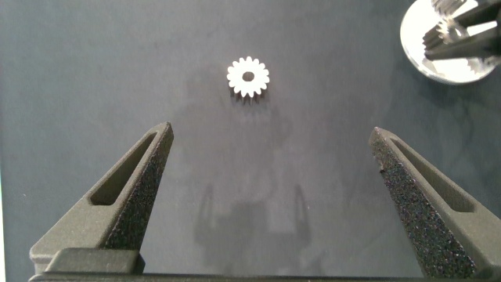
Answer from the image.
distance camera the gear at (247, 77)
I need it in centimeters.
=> 31.5
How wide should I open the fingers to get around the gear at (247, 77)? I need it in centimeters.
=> 4.8
